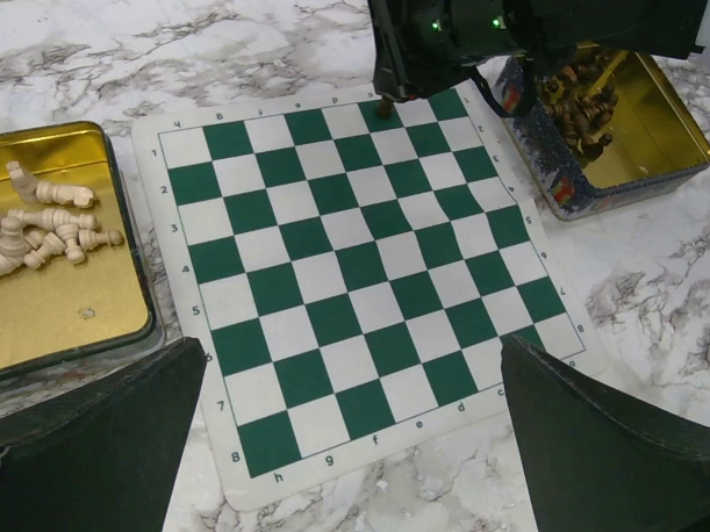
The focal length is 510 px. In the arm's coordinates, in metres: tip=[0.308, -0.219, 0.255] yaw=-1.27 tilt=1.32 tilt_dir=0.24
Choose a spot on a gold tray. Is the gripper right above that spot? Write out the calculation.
Gold tray: pixel (29, 315)
Going straight down, the gripper lands at: (294, 452)
Error right in the image: about -0.192 m
Error up in the image: about 0.088 m
Image right, in the arm's axes = (cos(yaw), sin(yaw)) = (cos(-1.27), sin(-1.27)) = (0.296, -0.955)
Image up, in the arm's axes = (-sin(yaw), cos(yaw)) = (0.955, 0.296)
Move = error right * image right + error up * image up = -0.192 * (0.296, -0.955) + 0.088 * (0.955, 0.296) = (0.027, 0.209) m
Goal = tip + move = (0.308, -0.219) + (0.027, 0.209) = (0.335, -0.010) m
Length of the move = sqrt(0.027^2 + 0.209^2) = 0.211 m
Lined up (within 0.02 m)? 0.211 >= 0.02, so no
